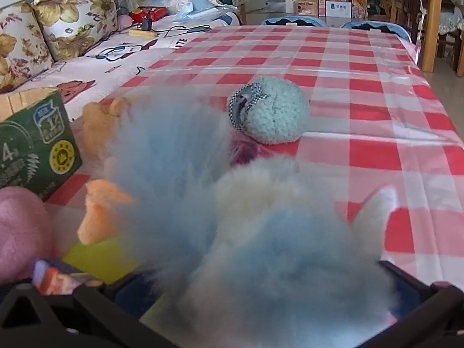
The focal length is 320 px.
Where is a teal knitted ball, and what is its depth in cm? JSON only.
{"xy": [269, 109], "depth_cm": 31.8}
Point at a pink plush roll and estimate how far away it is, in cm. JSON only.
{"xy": [13, 236], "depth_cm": 16.9}
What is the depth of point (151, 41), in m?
1.199
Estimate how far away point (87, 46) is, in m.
1.187
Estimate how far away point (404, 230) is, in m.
0.233
